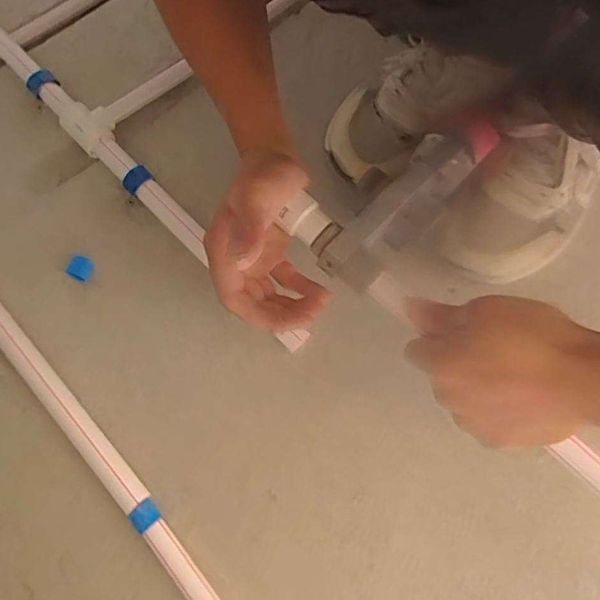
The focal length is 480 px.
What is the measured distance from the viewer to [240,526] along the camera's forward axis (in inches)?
16.85

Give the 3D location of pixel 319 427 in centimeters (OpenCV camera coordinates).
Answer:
(1.6, 11.6, 45.7)

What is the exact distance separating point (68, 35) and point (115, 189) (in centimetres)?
24.0

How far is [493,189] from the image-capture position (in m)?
0.490

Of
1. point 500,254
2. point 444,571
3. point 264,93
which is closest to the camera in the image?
point 264,93

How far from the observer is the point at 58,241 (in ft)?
1.606

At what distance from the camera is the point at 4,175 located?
0.516m

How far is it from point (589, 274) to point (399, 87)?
0.271 meters

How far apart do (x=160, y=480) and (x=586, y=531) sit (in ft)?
1.194

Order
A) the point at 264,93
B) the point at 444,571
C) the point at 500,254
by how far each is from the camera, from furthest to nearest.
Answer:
the point at 500,254 > the point at 444,571 > the point at 264,93

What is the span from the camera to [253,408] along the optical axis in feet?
1.509

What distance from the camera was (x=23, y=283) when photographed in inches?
18.25

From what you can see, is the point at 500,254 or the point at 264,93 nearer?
the point at 264,93

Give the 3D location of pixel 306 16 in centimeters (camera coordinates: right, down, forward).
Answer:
(0.7, -36.9, 61.1)

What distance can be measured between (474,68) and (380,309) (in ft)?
0.802

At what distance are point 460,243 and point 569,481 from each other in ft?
0.749

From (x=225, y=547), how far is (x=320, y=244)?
27.0cm

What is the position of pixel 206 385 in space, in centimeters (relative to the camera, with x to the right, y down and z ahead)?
(-9.2, 8.1, 46.3)

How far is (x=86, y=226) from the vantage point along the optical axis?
0.502m

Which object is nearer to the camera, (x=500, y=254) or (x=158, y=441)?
(x=158, y=441)

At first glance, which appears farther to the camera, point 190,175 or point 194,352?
point 190,175

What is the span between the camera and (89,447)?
1.437ft

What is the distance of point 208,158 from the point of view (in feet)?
1.760
